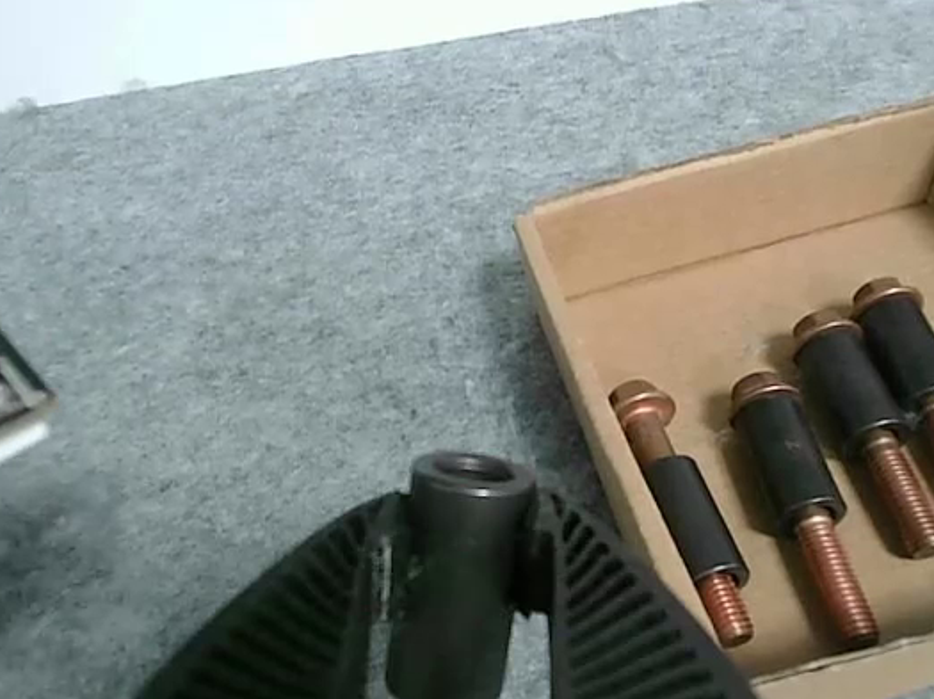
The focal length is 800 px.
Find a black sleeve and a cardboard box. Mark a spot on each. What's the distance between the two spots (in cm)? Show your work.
Black sleeve: at (454, 628), depth ≈ 12.0 cm
Cardboard box: at (717, 219), depth ≈ 26.2 cm
Difference across the image ≈ 11.5 cm
Depth difference = 26.2 - 12.0 = 14.2 cm
Total distance = √(difference across the image² + depth difference²) = √(11.5² + 14.2²) = 18.3 cm
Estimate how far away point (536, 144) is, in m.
0.343
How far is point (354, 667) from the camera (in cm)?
9.3
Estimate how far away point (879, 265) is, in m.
0.261
